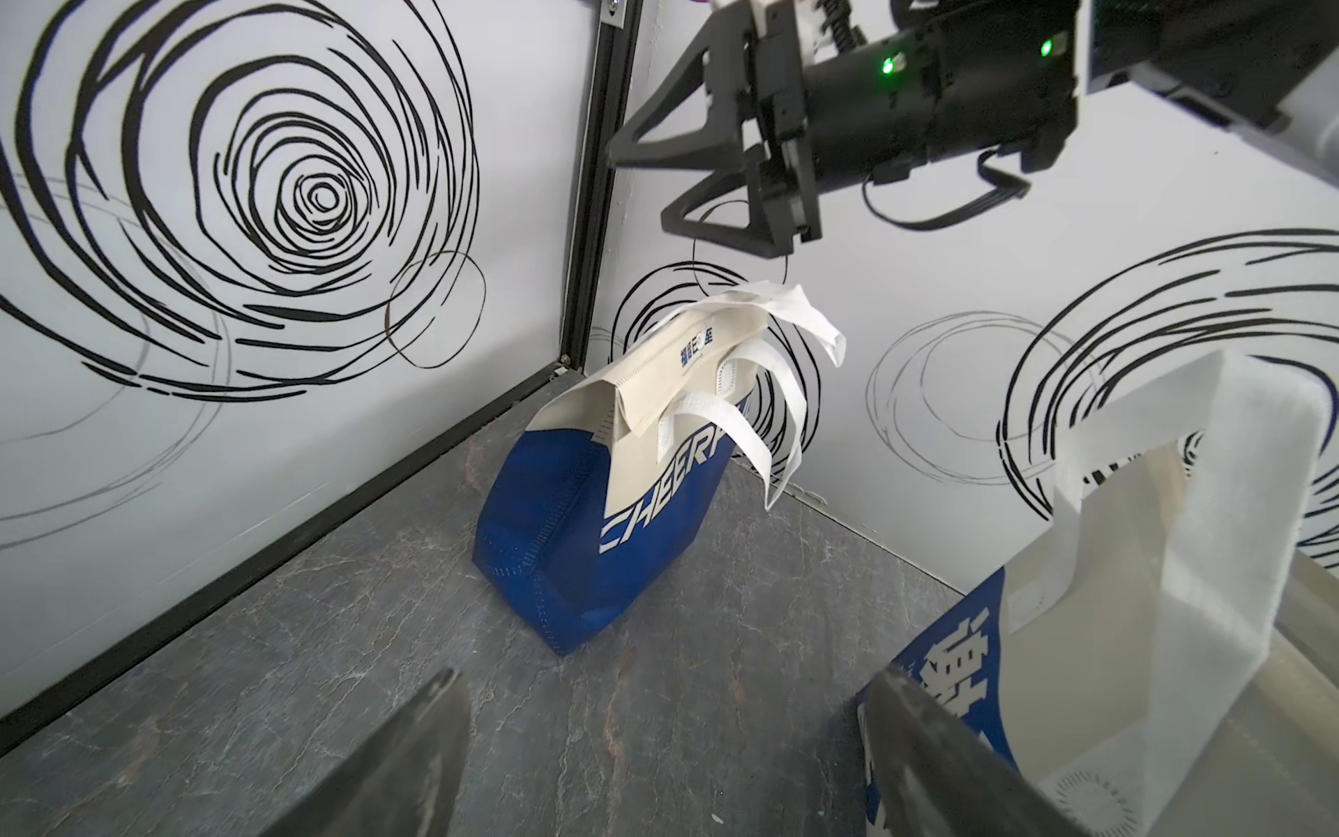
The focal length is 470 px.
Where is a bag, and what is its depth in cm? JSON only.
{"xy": [630, 460], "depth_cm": 25.1}
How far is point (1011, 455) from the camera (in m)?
0.508
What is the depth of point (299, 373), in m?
0.377
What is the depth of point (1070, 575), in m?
0.220
